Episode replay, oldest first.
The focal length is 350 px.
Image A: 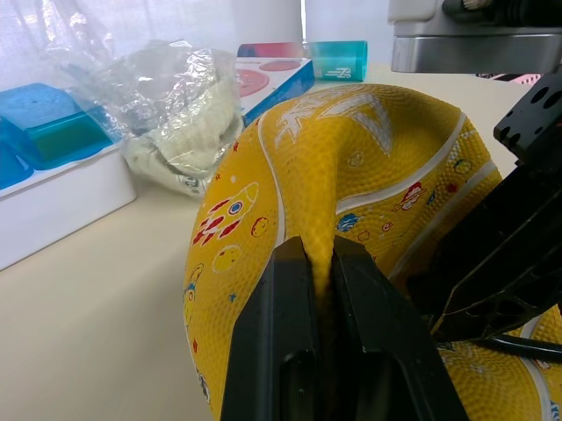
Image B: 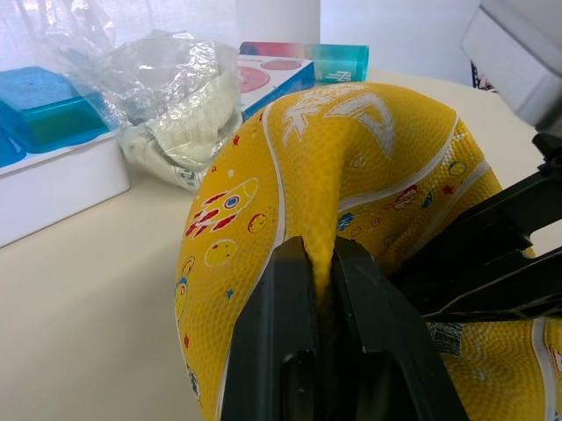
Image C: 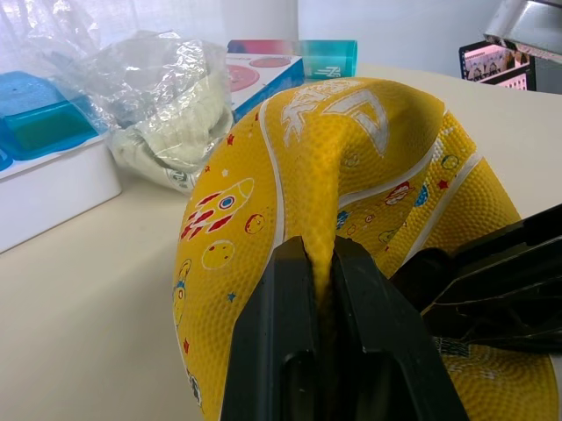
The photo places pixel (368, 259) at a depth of 0.07m.
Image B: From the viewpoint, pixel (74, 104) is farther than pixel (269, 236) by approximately 0.18m.
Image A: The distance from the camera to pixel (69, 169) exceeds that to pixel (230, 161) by 0.14m.
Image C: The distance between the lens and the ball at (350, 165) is 0.11m.
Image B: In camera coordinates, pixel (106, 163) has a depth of 0.31m.
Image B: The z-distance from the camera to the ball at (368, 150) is 0.11m.
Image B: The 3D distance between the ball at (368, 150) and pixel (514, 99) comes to 0.05m.
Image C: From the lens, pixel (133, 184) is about 0.35m away.
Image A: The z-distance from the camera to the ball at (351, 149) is 0.10m.
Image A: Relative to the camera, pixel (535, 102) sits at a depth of 0.11m.
